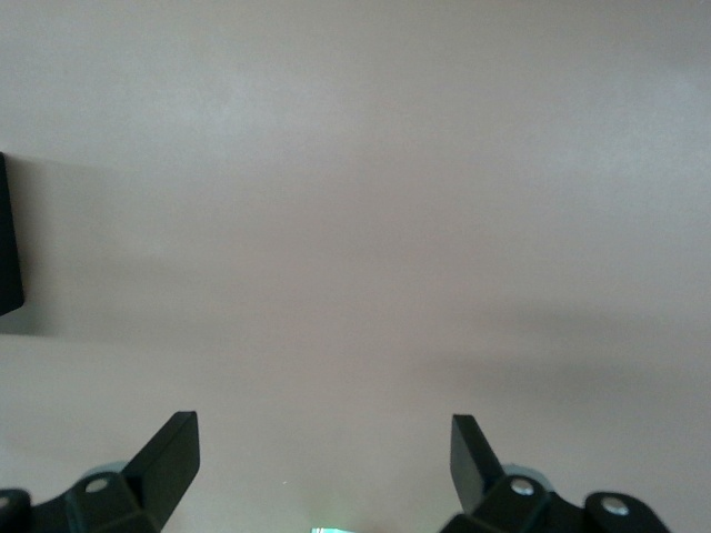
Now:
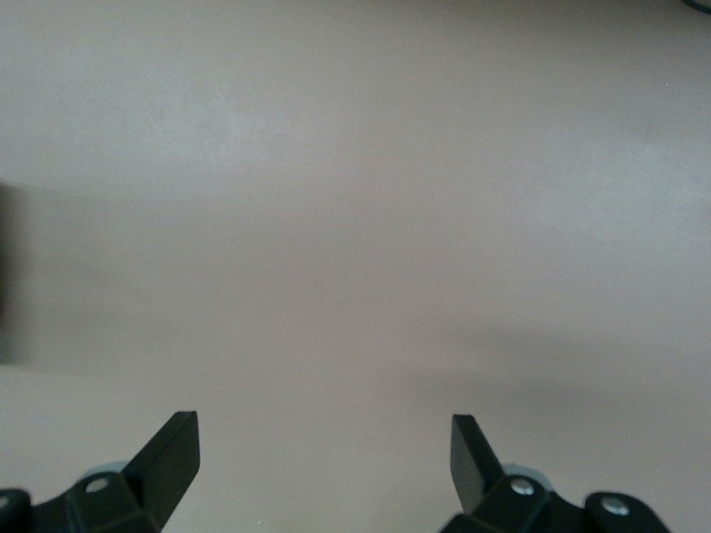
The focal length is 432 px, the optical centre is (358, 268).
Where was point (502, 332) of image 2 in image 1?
[523, 285]
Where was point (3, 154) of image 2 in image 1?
[16, 129]
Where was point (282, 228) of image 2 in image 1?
[290, 187]
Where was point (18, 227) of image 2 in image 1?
[35, 201]
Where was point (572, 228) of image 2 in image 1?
[596, 170]
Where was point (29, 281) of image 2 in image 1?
[49, 254]
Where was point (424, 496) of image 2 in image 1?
[448, 457]
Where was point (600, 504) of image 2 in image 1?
on the gripper
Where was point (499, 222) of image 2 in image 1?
[515, 168]
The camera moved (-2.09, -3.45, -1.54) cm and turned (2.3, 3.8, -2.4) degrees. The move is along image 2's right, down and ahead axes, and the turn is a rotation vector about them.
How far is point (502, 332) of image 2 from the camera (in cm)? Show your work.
In image 1: (523, 285)
Lens distortion: small
Without the rotation = (523, 285) rotated by (-2.3, -3.8, 2.4) degrees = (490, 308)
Disparity in y = 308 - 332 = -24 px
Pixels from centre = 308 - 268 = 40 px
Depth = (focal length · move down - pixels from centre · move ahead) / disparity = (432 · (-3.45) - 40 · (-1.54)) / (-24) = (-1490.4 - (-61.6)) / (-24) = -1428.8 / (-24) = 59.5 cm
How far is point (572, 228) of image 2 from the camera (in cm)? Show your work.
In image 1: (596, 170)
Lens distortion: small
Without the rotation = (596, 170) rotated by (-2.3, -3.8, 2.4) degrees = (562, 200)
Disparity in y = 200 - 228 = -28 px
Pixels from centre = 200 - 268 = -68 px
Depth = (focal length · move down - pixels from centre · move ahead) / disparity = (432 · (-3.45) - (-68) · (-1.54)) / (-28) = (-1490.4 - 104.72) / (-28) = -1595.12 / (-28) = 57.0 cm
